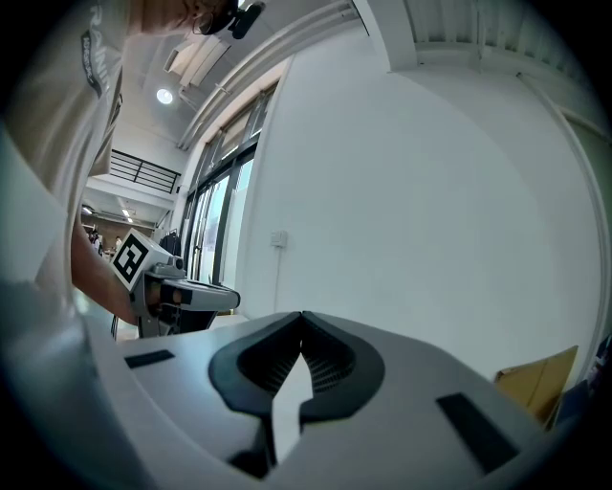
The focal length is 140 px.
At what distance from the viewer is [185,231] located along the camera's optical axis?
9.250ft

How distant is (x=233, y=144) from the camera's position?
7.482 ft

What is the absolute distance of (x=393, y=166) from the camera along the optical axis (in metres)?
0.505

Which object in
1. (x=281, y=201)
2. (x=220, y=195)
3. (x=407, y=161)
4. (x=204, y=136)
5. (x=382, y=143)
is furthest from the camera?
(x=204, y=136)

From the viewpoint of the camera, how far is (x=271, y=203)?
0.859m

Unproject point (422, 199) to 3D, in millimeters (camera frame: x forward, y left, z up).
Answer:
(435, -428, 157)

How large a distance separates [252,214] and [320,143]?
625 mm

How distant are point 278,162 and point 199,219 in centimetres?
223.4

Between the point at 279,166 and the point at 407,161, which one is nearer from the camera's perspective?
the point at 407,161

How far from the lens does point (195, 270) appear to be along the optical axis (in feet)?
6.676

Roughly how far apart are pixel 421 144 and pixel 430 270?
51.5cm

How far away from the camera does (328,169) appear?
2.211 feet

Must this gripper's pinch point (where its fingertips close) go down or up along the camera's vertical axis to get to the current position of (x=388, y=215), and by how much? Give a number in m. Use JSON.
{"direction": "up", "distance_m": 0.152}

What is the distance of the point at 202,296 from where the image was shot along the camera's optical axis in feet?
0.485

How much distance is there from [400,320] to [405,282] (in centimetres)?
13.4

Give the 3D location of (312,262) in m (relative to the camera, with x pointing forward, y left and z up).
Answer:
(0.644, -0.029, -0.093)

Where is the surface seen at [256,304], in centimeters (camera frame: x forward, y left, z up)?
(79.3, 29.1, -37.3)

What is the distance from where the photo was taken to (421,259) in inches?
16.33

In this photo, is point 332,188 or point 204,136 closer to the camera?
point 332,188

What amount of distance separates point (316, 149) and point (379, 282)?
0.752 metres

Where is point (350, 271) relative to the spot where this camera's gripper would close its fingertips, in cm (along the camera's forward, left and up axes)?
(43.9, -18.2, -6.2)

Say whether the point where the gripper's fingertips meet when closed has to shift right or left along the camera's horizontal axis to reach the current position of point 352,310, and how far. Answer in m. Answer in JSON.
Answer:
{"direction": "right", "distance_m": 0.187}

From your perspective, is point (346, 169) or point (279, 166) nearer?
point (346, 169)

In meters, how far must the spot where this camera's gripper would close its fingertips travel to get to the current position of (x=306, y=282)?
0.553

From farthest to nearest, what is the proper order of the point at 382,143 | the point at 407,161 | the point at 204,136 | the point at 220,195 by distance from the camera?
the point at 204,136 > the point at 220,195 > the point at 382,143 > the point at 407,161

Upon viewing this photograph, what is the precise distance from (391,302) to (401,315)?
5.6 centimetres

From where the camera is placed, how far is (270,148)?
3.240ft
